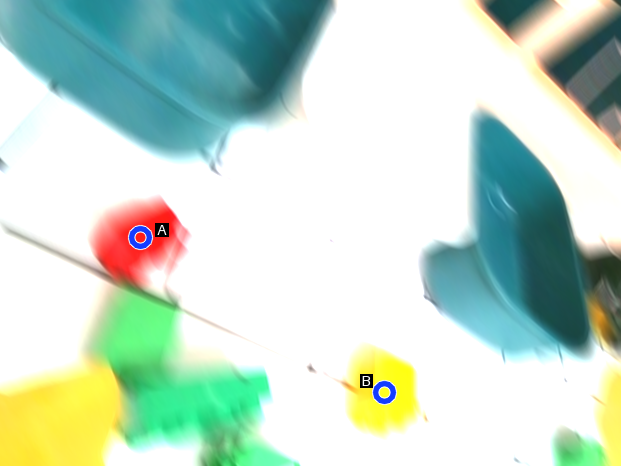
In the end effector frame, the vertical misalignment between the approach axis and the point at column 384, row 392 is 0.145 metres down.
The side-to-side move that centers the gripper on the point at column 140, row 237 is 0.102 metres to the left.
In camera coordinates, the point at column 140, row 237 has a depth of 0.229 metres.
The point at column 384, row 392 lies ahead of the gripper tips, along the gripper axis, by 0.136 metres.
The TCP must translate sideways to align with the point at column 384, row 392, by 0.017 metres to the right.
